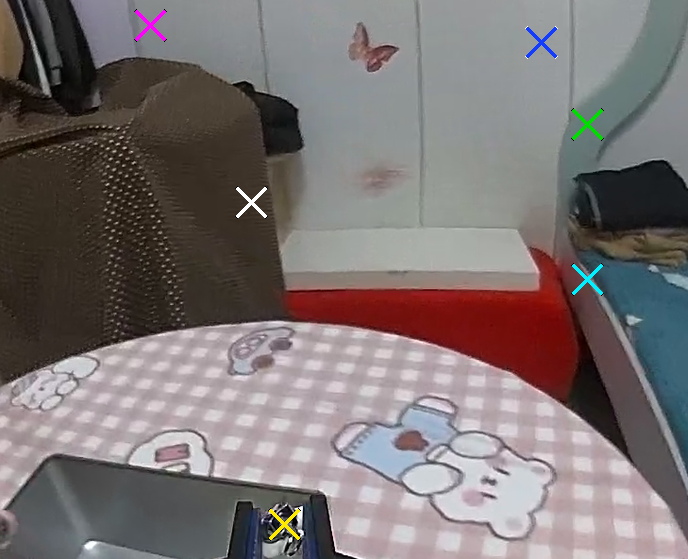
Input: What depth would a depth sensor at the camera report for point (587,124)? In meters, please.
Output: 1.44 metres
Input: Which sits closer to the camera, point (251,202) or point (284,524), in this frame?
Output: point (284,524)
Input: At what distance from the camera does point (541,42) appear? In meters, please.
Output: 1.39 metres
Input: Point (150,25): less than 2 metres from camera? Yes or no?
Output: yes
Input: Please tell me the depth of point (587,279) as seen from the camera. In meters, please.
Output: 1.29 metres
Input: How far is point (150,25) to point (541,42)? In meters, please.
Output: 1.04 metres
